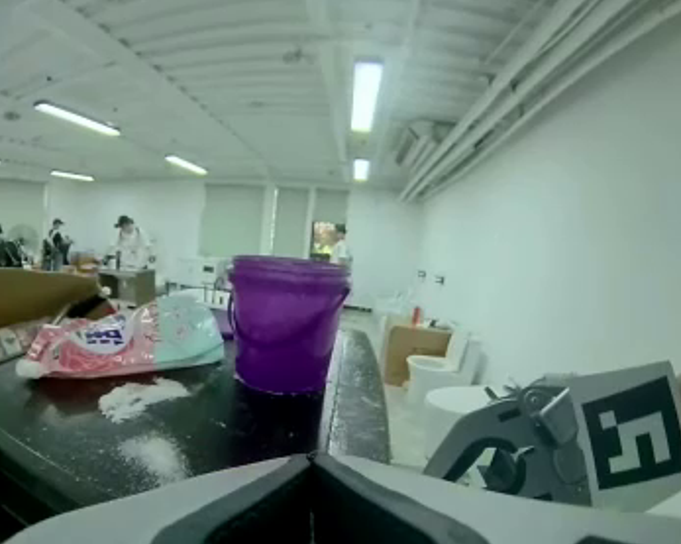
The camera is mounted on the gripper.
Prompt: Is the pink detergent bag at pixel (116,340) nearer the camera than the spot at (552,491) is?
Response: No.

Prompt: How far into the scene is the black bench at pixel (55,446), counting from the camera? Answer in cm.
Response: 15.6

Prompt: Is the purple tub at pixel (287,323) further back in the scene than the spot at (462,63)?
Response: No.

Prompt: Given 370cm, is the spot at (530,213) nearer the camera than that?
Response: Yes.

Prompt: Could you check which is nearer to the camera, the spot at (173,364) or the spot at (154,148)?
Response: spot at (173,364)

Prompt: Depth check: which is nearer the camera, the spot at (254,328) or the spot at (46,171)?
Response: spot at (254,328)

Prompt: I need the actual distance from the black bench at pixel (55,446) to the purple tub at pixel (287,323), not the on-screen one. Answer in cm.
Response: 26.6

